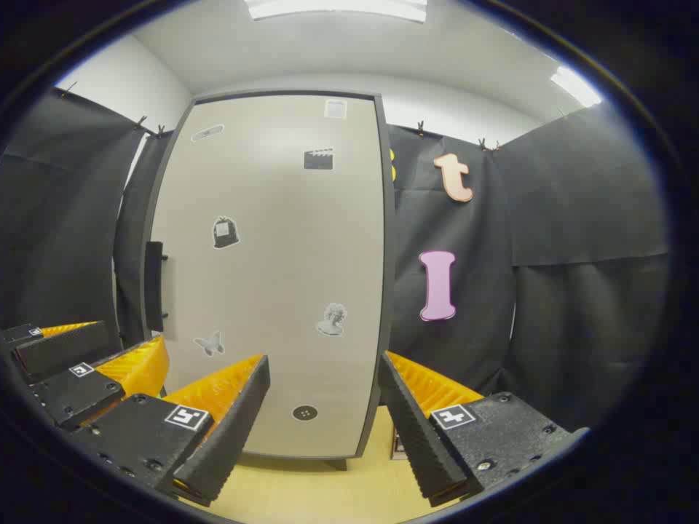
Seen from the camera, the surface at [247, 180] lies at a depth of 266 millimetres.
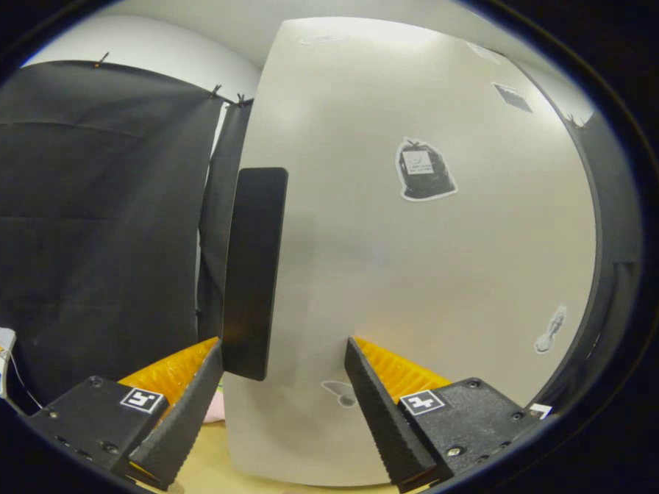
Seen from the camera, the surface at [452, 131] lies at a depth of 128 millimetres.
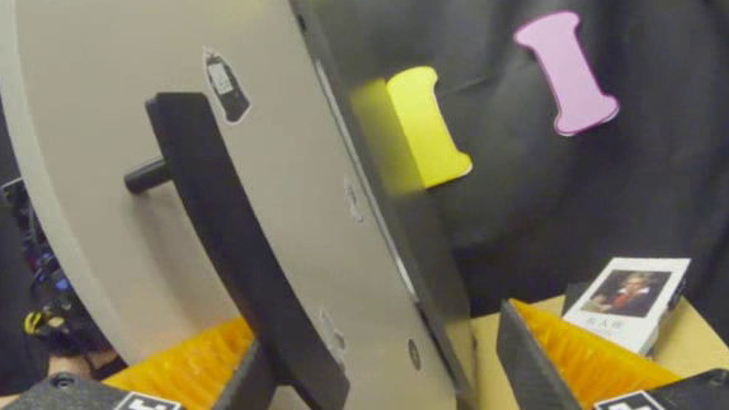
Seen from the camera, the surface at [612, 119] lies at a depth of 536 millimetres.
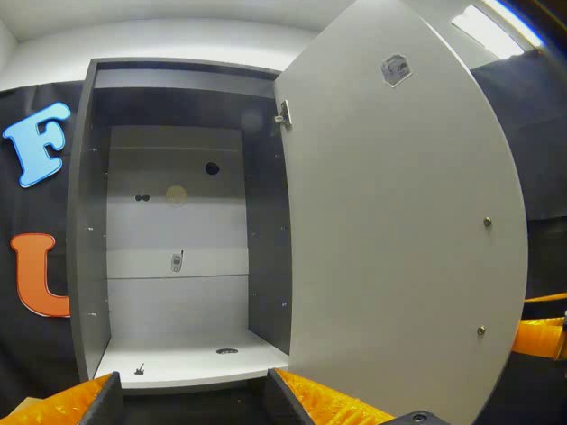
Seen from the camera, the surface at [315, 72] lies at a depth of 421 millimetres.
